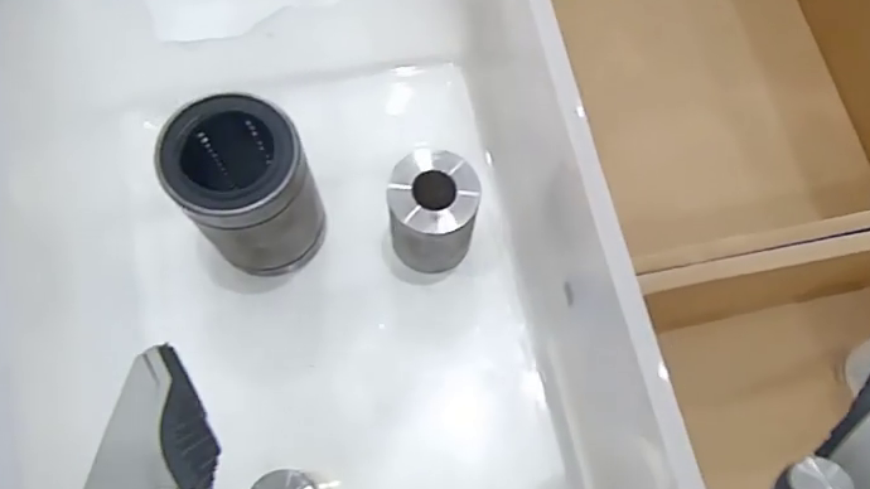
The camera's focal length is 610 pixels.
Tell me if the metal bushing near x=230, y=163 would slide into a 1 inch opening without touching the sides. No
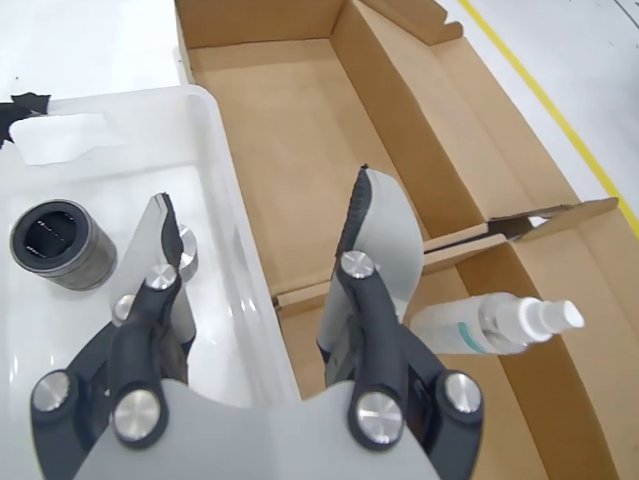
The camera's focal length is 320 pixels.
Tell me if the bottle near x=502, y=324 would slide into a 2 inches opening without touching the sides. Yes
